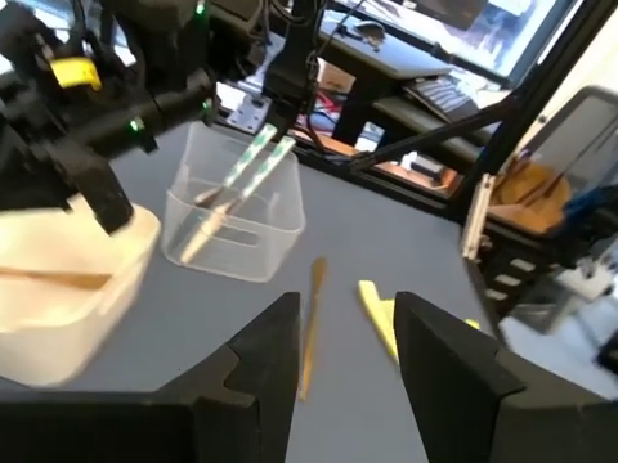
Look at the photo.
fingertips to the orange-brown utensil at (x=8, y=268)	35 centimetres
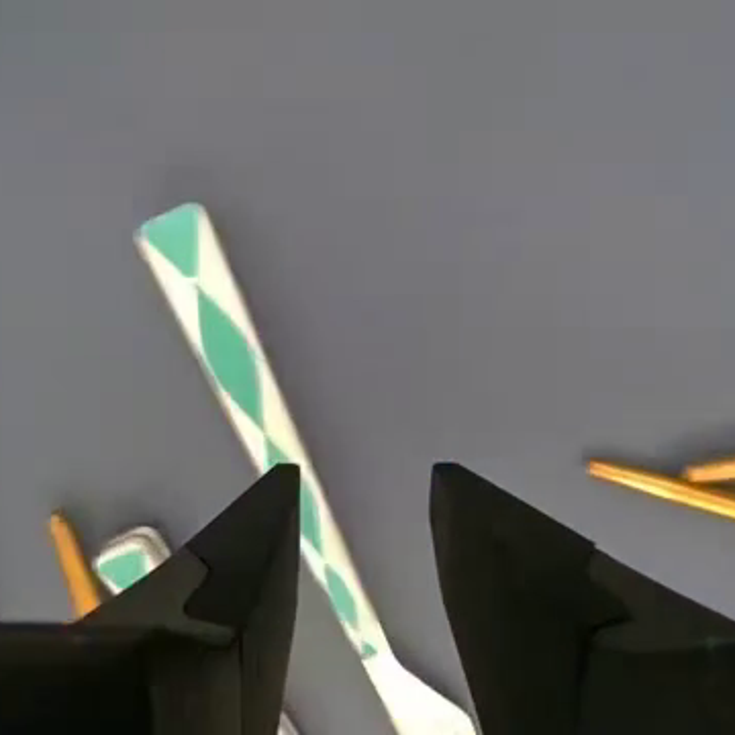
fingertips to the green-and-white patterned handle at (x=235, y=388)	6 centimetres
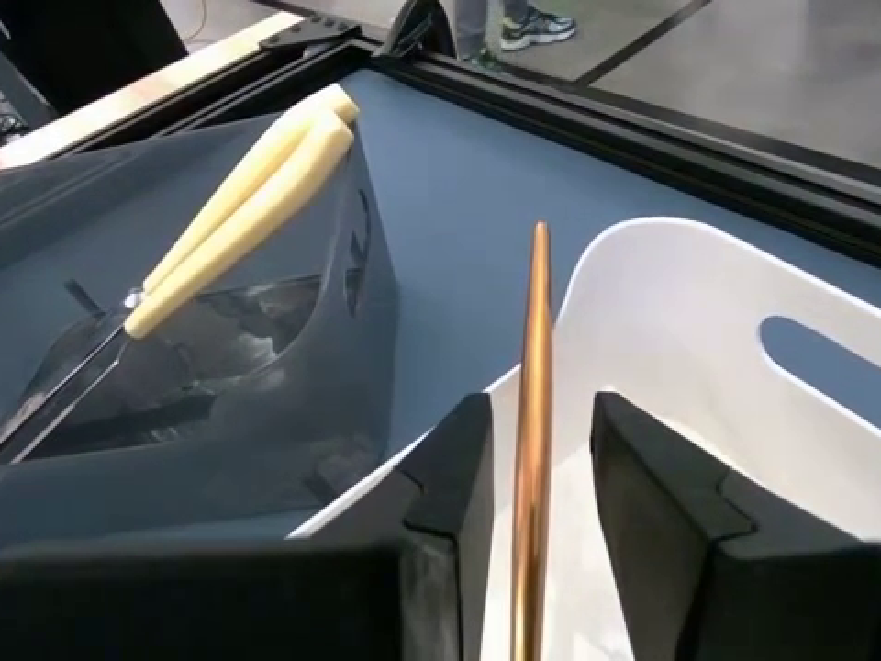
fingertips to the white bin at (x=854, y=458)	9 centimetres
